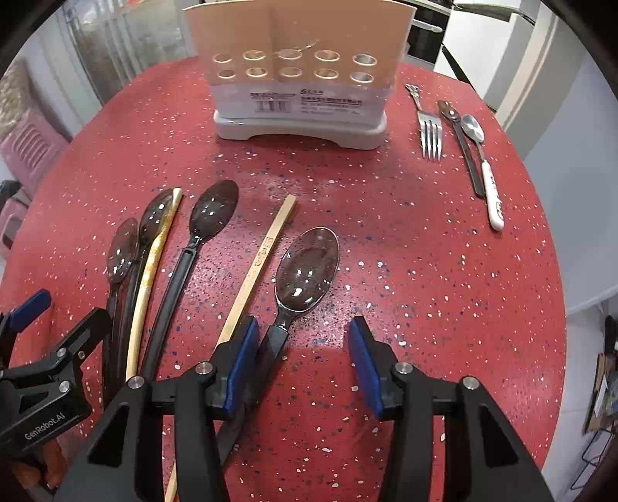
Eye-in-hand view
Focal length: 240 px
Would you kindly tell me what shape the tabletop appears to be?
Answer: The tabletop appears to be rounded.
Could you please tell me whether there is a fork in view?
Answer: Yes, there is.
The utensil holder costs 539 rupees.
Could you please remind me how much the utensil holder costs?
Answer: 539 rupees.
Which of these two is further from the camera: the red speckled table at column 425, row 270, the white-handled spoon at column 484, row 170? Answer in JSON.
Answer: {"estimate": "white-handled spoon"}
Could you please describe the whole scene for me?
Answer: A robot gripper reaches over a red speckled table with several utensils laid out on it. Dark spoons and light-coloured sticks lie on the left and in the middle, while a few more utensils sit at the upper right. A beige and white holder with holes stands at the far side of the table.
